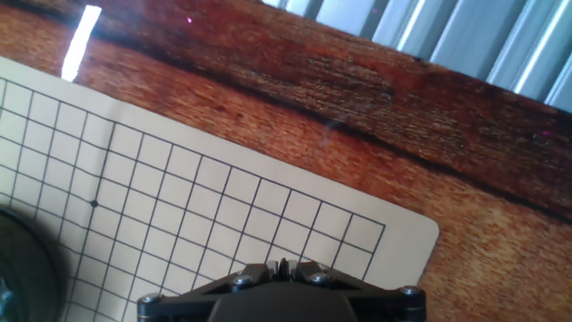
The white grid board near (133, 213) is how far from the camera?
31.5 cm from the camera.

